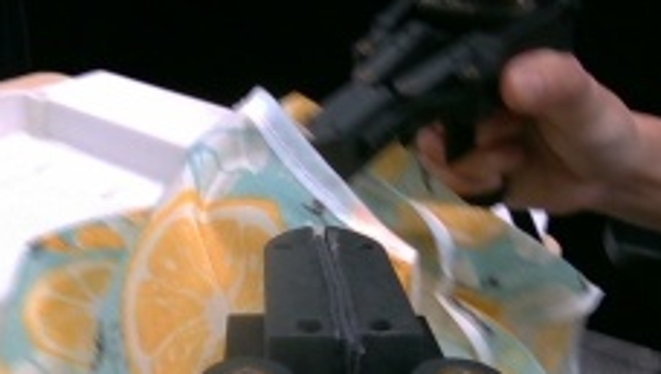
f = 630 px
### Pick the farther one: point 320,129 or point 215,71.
point 215,71

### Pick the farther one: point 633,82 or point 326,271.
point 633,82

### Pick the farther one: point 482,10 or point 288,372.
point 482,10

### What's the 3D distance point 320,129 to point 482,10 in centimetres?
8.3 cm

